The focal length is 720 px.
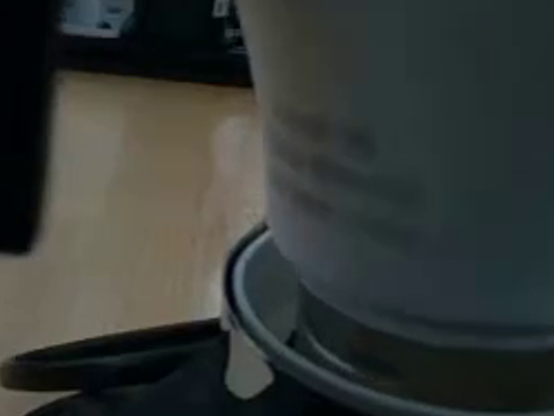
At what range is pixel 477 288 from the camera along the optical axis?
2.48 inches

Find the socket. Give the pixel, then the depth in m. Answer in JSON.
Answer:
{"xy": [450, 359], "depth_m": 0.066}

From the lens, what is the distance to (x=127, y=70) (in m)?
0.48

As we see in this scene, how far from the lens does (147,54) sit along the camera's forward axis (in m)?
0.47

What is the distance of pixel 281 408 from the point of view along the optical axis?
71 millimetres

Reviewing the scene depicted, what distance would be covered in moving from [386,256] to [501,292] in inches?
0.42

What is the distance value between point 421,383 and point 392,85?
29mm

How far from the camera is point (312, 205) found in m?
0.07

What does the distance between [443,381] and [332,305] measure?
13 mm

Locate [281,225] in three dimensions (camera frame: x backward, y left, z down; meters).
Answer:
(-0.072, -0.001, 0.002)

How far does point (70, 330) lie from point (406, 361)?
0.19 metres

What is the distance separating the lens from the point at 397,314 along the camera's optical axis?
0.07 m

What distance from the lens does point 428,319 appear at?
0.07 meters

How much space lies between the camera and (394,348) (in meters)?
0.07

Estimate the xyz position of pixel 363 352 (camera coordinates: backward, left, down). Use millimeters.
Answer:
(-69, -8, 14)
